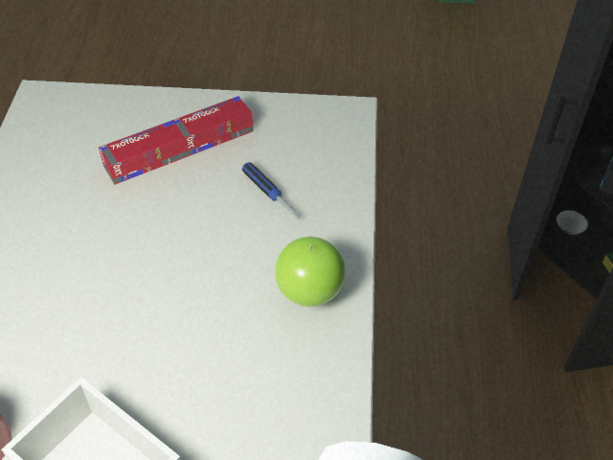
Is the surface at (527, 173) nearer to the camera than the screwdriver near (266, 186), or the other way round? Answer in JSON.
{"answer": "screwdriver near (266, 186)"}
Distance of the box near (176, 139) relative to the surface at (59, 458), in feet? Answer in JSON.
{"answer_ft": 1.5}
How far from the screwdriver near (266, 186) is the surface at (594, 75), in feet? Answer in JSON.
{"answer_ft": 2.6}
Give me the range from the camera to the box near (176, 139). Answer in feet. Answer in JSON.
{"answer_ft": 3.5}
